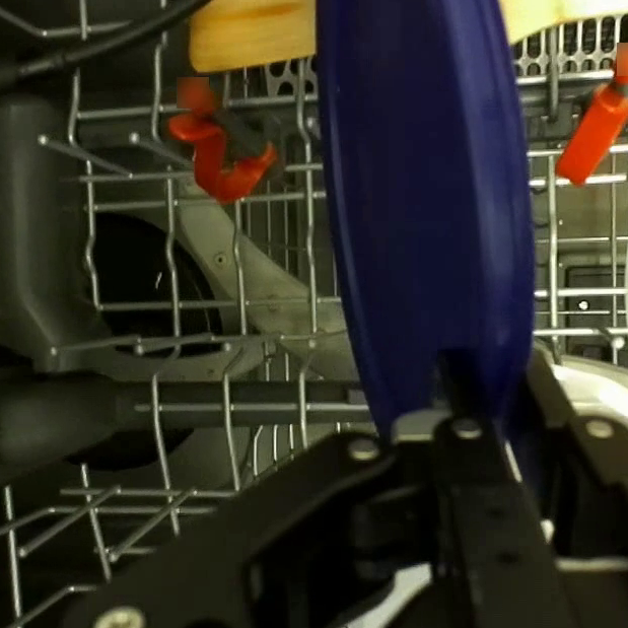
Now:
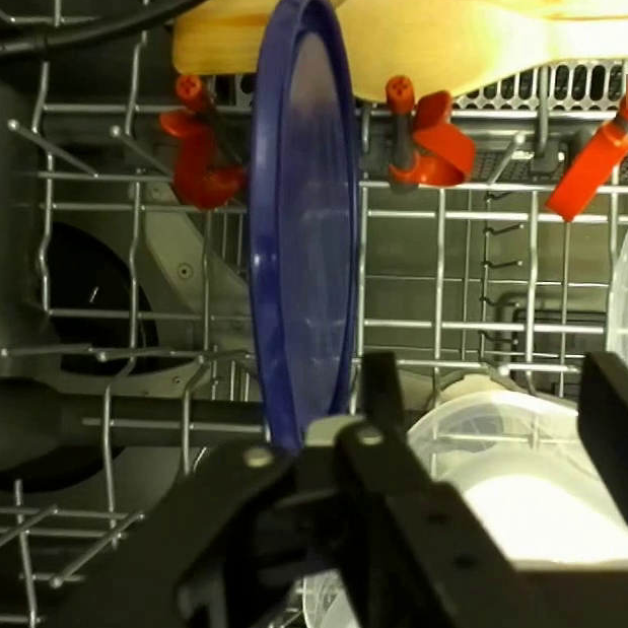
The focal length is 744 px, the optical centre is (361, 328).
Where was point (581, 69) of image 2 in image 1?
[590, 25]
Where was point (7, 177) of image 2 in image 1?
[49, 184]
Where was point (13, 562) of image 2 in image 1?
[87, 538]
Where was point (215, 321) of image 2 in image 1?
[251, 305]
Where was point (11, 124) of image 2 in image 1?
[42, 139]
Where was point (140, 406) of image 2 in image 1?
[187, 390]
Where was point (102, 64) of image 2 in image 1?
[127, 69]
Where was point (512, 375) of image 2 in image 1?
[541, 342]
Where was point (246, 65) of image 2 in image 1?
[260, 56]
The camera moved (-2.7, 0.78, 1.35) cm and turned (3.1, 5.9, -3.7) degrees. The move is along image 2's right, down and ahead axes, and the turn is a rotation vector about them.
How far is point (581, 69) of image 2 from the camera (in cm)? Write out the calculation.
In image 1: (590, 25)
Lens distortion: small
Without the rotation = (590, 25) rotated by (-3.1, -5.9, 3.7) degrees = (522, 90)
Shift in x = 522 - 581 = -59 px
Pixels from centre = 522 - 361 = 161 px
Depth = (focal length * move right - pixels from centre * move ahead) / shift = (744 * (-2.7) - 161 * 1.35) / (-59) = (-2008.8 - 217.35) / (-59) = -2226.15 / (-59) = 37.7 cm
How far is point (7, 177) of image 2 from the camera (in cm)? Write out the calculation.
In image 1: (49, 184)
Lens distortion: small
Without the rotation = (49, 184) rotated by (-3.1, -5.9, 3.7) degrees = (-32, 196)
Shift in x = -32 - 7 = -39 px
Pixels from centre = -32 - 361 = -393 px
Depth = (focal length * move right - pixels from centre * move ahead) / shift = (744 * (-2.7) - (-393) * 1.35) / (-39) = (-2008.8 - (-530.55)) / (-39) = -1478.25 / (-39) = 37.9 cm
